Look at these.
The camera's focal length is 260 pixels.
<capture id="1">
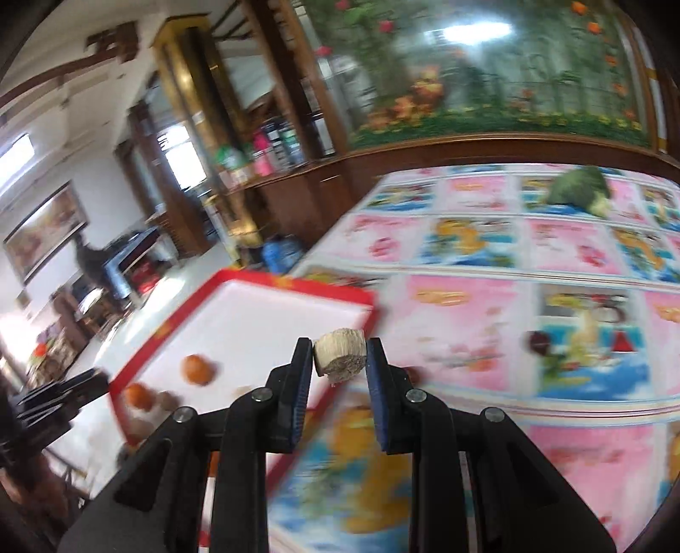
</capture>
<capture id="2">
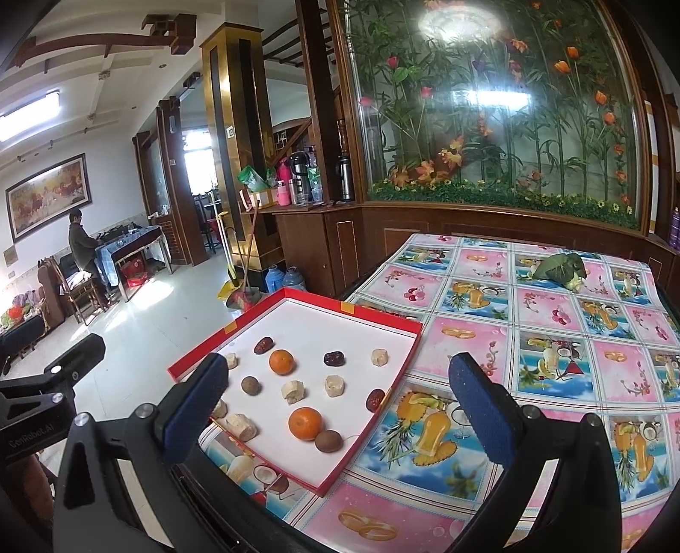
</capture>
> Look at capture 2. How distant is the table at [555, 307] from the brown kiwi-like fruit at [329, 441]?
approx 45 cm
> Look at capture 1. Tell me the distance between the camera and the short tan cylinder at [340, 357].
Roughly 11 cm from the viewpoint.
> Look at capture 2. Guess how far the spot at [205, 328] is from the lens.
Estimated at 188 cm.
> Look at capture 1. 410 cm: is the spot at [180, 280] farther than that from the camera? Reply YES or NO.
NO.
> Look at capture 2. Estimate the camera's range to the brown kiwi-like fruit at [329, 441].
Looks like 22 cm.
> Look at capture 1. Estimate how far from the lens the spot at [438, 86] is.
About 90 cm from the camera.
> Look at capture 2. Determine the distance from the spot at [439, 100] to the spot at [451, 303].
About 125 cm.
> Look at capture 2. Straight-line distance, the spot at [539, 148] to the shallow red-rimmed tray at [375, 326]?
My estimate is 136 cm.
